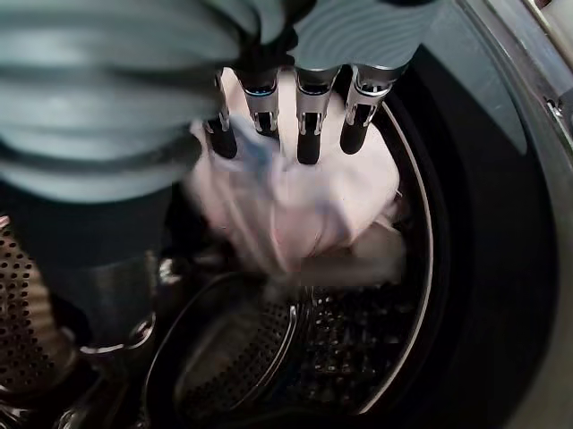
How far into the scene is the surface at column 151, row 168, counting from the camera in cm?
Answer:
6.2cm
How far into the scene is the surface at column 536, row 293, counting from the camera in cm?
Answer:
15.3cm
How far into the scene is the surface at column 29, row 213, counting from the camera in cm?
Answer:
6.0cm
